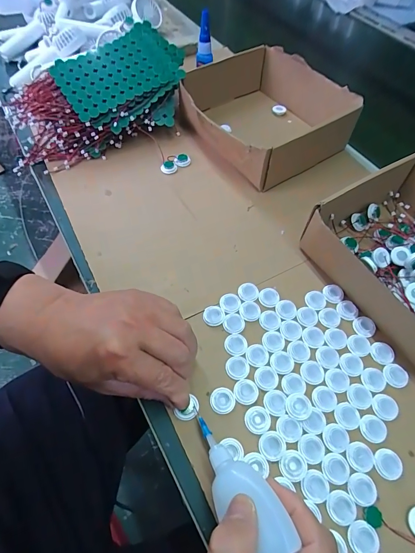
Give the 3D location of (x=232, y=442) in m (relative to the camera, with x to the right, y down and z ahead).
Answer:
(0.021, 0.143, 0.276)

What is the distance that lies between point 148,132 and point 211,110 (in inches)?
5.32

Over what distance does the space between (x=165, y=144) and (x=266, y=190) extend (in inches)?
6.64

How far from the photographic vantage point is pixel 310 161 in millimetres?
459

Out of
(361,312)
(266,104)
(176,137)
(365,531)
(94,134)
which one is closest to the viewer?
(365,531)

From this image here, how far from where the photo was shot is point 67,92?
0.433 metres

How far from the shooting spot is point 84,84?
0.437 meters

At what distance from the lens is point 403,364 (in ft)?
1.048

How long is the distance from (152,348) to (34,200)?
1.392m

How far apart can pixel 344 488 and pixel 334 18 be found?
1091 millimetres

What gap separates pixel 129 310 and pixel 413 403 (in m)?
0.275

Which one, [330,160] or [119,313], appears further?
[330,160]

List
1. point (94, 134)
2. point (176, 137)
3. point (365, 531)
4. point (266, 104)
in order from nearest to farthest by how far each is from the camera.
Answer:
1. point (365, 531)
2. point (94, 134)
3. point (176, 137)
4. point (266, 104)

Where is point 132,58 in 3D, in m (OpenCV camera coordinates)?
(-0.106, -0.309, 0.454)

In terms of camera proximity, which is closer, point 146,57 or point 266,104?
point 146,57

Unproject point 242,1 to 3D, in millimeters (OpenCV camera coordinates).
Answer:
(132, -1027, 1197)

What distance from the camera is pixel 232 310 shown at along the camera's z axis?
34.3cm

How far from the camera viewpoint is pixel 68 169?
1.483 feet

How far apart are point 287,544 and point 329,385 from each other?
14.3cm

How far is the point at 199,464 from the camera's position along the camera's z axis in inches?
10.63

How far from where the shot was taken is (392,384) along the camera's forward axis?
0.308 metres

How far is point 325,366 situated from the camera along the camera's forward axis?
12.43 inches

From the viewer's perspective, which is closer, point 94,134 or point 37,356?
point 37,356
